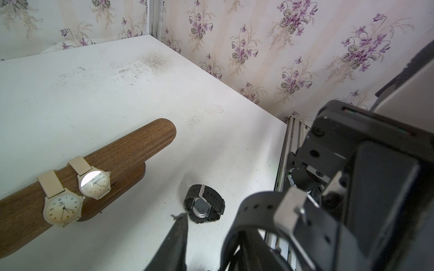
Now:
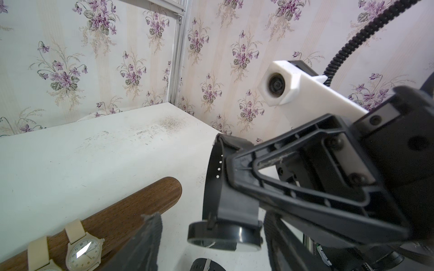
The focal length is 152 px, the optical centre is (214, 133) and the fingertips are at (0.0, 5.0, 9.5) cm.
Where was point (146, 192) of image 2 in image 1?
[142, 133]
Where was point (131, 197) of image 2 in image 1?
[128, 137]
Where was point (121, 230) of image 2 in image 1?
[124, 165]
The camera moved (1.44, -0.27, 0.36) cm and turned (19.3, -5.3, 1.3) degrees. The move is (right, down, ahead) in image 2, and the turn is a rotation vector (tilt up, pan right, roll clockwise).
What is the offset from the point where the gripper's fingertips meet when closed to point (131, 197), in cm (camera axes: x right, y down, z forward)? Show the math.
Same point in image 1: (128, 137)
Lens distortion: small
With the camera's turn undone = (128, 137) rotated by (-19.3, 5.3, -1.3) degrees = (141, 191)
Parallax in x = 141 - 131 = 10 px
Pixels from centre = 141 - 214 = -73 px
Depth = (focal length * move right - pixels from centre * move ahead) / parallax = (152 * 1.44 - (-73) * 0.36) / 10 = (218.88 - (-26.28)) / 10 = 245.16 / 10 = 24.5 cm
Right of the camera: about -13.4 cm
Down from the camera: about 9.7 cm
From the fingertips = (right, down, depth) - fingertips = (-13.4, 9.7, 24.5) - (0.0, 5.0, 9.5) = (-13.4, 4.7, 15.0) cm
If I closed now, would that point be between the fingertips? no
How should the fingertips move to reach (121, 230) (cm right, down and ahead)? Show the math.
Same point in image 1: (124, 165)
Lens distortion: small
With the camera's turn undone = (124, 165) rotated by (-19.3, 5.3, -1.3) degrees = (133, 224)
Parallax in x = 133 - 121 = 12 px
Pixels from centre = 133 - 214 = -81 px
Depth = (focal length * move right - pixels from centre * move ahead) / parallax = (152 * 1.44 - (-81) * 0.36) / 12 = (218.88 - (-29.16)) / 12 = 248.04 / 12 = 20.7 cm
Right of the camera: about -12.7 cm
Down from the camera: about 12.4 cm
From the fingertips = (right, down, depth) - fingertips = (-12.7, 12.4, 20.7) - (0.0, 5.0, 9.5) = (-12.7, 7.4, 11.2) cm
If I closed now, would that point be between the fingertips? no
